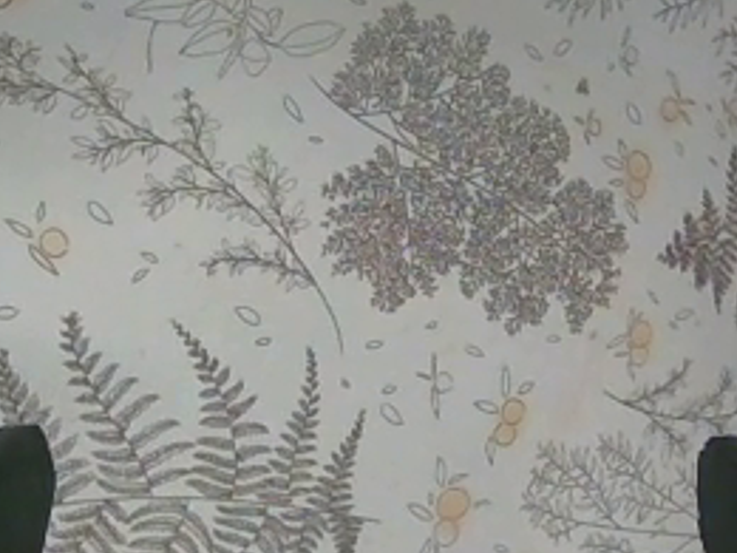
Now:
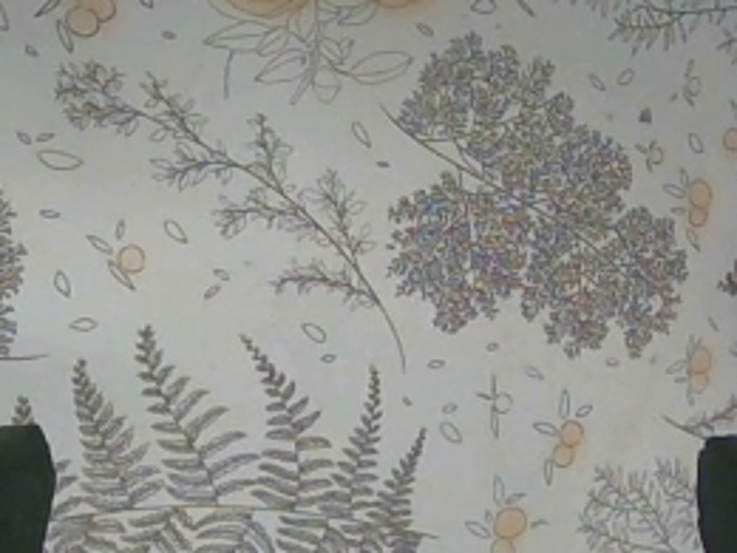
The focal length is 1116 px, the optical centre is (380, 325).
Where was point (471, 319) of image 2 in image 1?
[410, 297]
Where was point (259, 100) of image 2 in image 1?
[184, 74]
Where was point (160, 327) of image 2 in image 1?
[85, 313]
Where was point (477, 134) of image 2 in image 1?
[412, 107]
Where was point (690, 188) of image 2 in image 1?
[629, 159]
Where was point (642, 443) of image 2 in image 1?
[584, 419]
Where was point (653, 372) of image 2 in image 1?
[593, 347]
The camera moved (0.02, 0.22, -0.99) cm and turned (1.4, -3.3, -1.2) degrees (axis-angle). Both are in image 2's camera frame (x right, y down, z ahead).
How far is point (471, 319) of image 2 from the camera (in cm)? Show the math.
In image 1: (410, 297)
Lens distortion: small
With the camera's turn undone = (410, 297) rotated by (-1.4, 3.3, 1.2) degrees = (475, 326)
Shift in y = 326 − 319 = 7 px, too small to triangulate
Depth ≈ 35.3 cm
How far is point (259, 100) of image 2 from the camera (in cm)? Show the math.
In image 1: (184, 74)
Lens distortion: small
With the camera's turn undone = (184, 74) rotated by (-1.4, 3.3, 1.2) degrees = (255, 101)
Shift in x = 255 − 259 = -4 px, too small to triangulate
Depth ≈ 30.9 cm
